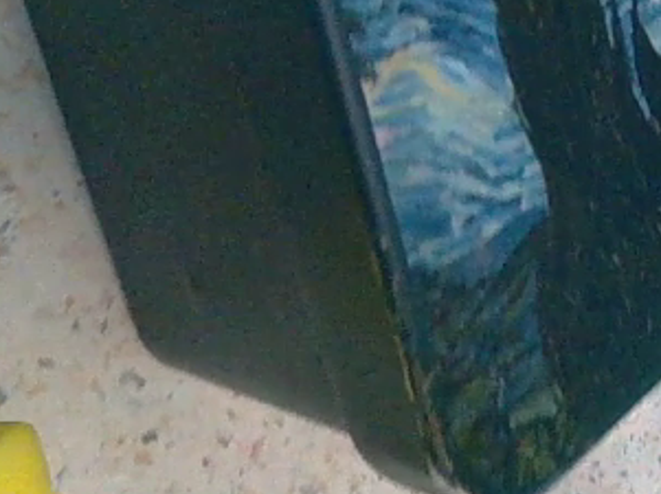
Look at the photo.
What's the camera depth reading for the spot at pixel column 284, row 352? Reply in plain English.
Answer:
The camera sees the spot at pixel column 284, row 352 at a depth of 10.9 cm.
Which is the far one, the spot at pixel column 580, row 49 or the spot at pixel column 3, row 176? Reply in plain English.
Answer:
Out of the spot at pixel column 580, row 49 and the spot at pixel column 3, row 176, the one further from the camera is the spot at pixel column 3, row 176.
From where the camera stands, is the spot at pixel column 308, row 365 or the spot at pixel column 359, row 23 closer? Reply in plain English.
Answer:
Of the spot at pixel column 308, row 365 and the spot at pixel column 359, row 23, the shallower in depth is the spot at pixel column 359, row 23.
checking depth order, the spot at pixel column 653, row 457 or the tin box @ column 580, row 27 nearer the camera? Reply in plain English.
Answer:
From the camera's viewpoint, the closer of the spot at pixel column 653, row 457 and the tin box @ column 580, row 27 is the tin box @ column 580, row 27.
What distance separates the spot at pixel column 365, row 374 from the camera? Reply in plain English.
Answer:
The distance from the camera to the spot at pixel column 365, row 374 is 9.3 cm.
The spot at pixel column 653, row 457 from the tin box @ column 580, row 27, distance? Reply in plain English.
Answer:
The 3D distance between the spot at pixel column 653, row 457 and the tin box @ column 580, row 27 comes to 19.0 cm.
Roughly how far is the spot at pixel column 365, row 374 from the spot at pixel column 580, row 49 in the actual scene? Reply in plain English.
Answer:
The vector from the spot at pixel column 365, row 374 to the spot at pixel column 580, row 49 has a length of 4.5 cm.
